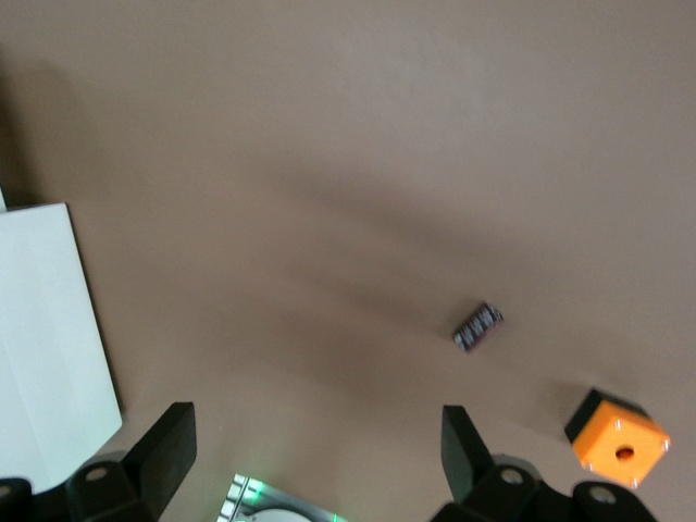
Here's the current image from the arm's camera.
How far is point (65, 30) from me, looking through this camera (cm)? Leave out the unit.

49.9

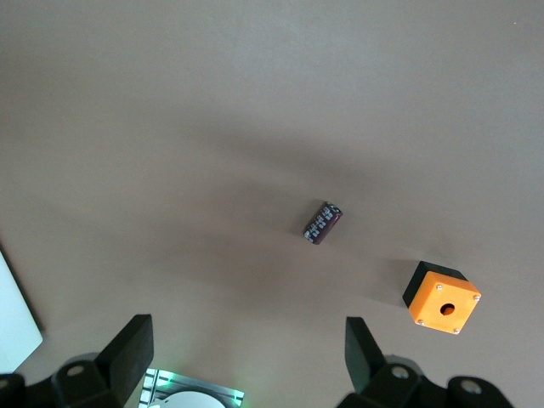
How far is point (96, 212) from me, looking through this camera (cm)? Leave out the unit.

52.3

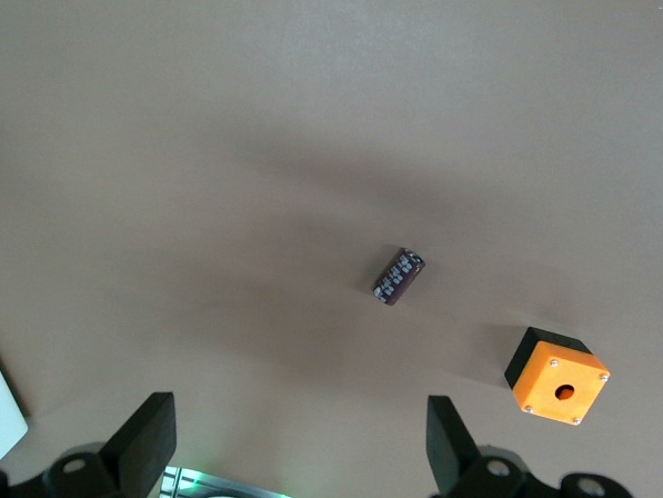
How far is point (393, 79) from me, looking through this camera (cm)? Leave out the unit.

42.5

